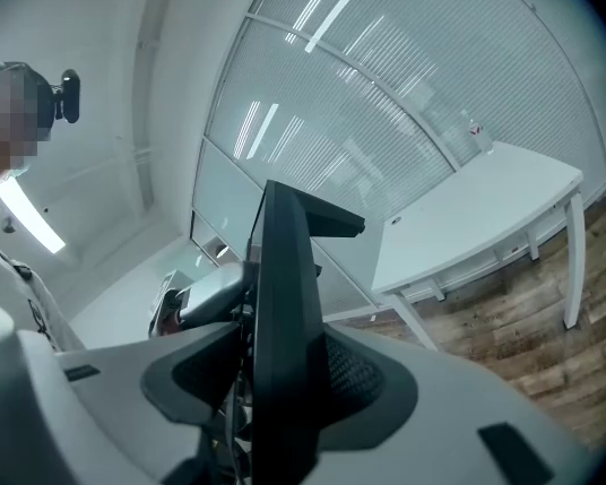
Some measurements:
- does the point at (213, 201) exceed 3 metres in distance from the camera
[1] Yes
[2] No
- 2
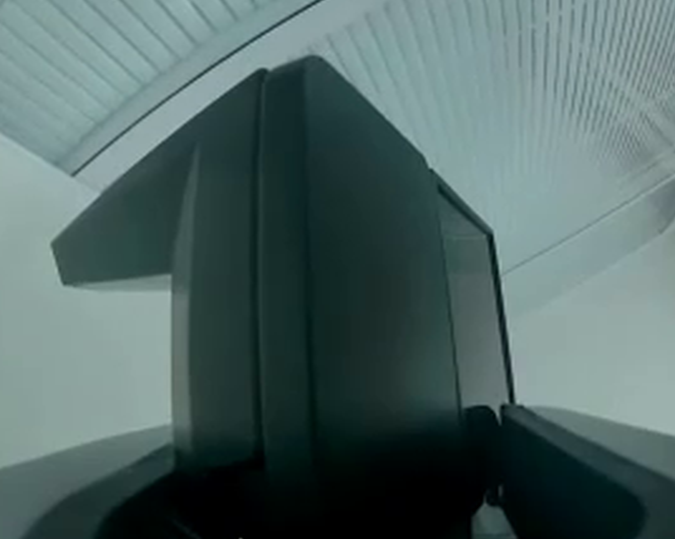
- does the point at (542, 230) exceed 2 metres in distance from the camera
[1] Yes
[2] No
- 2
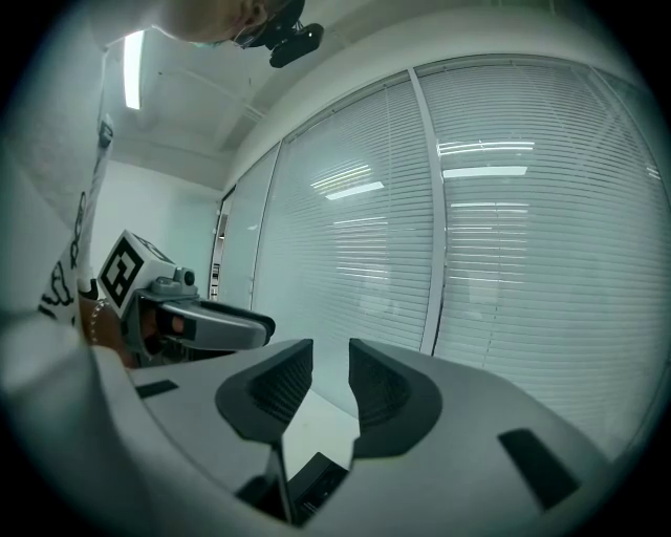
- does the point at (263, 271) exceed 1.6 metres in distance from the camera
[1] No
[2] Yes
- 1
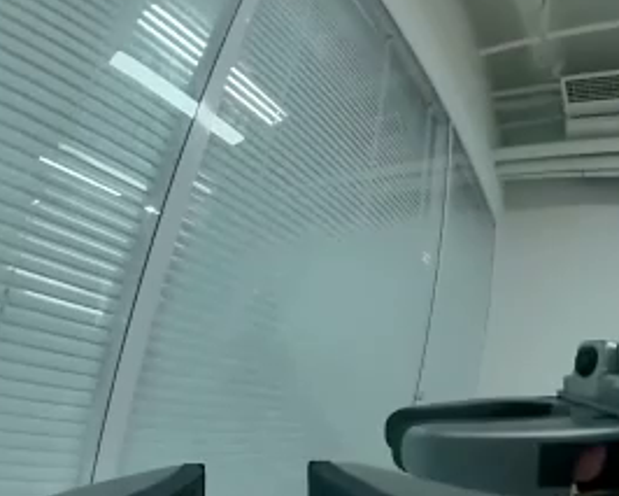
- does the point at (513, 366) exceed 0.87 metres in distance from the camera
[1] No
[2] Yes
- 2
